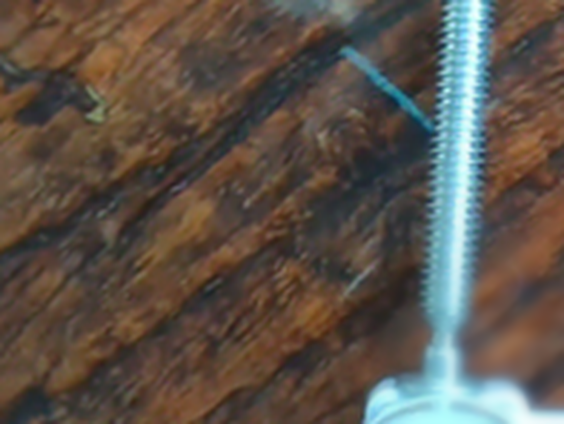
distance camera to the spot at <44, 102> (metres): 0.383
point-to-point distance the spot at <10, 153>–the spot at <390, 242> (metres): 0.112
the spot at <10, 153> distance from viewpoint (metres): 0.385
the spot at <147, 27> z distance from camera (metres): 0.380
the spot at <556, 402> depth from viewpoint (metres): 0.368
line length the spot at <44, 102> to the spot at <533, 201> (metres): 0.144
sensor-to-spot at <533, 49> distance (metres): 0.367
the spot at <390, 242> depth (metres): 0.373
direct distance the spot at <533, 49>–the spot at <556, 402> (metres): 0.102
